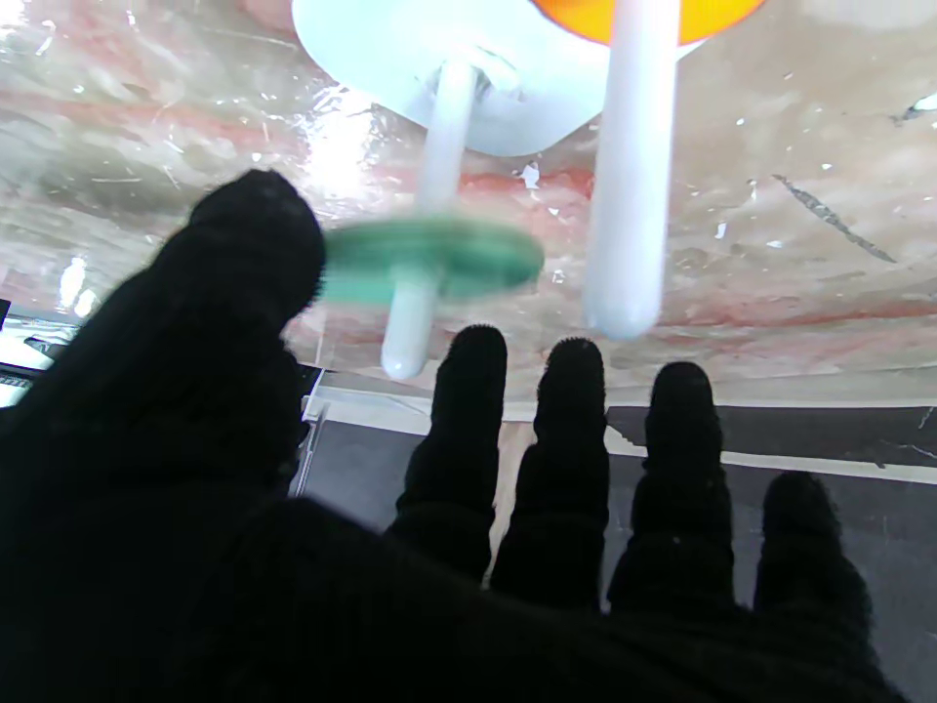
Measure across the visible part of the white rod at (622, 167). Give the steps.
Real size ~ 1.0 cm
Endpoints: (595, 166), (669, 171)
Size in pixels = sqrt((669 - 595)**2 + (171 - 166)**2) = 74 px
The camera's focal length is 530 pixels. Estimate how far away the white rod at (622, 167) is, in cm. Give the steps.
Depth = focal length * real size / size in pixels = 530 * 1.0 / 74 = 7.2 cm
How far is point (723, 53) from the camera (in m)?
0.16
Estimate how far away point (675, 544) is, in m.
0.12
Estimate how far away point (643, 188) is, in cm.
7.1
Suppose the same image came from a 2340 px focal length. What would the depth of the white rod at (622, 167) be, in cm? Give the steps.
Depth = focal length * real size / size in pixels = 2340 * 1.0 / 74 = 31.6 cm
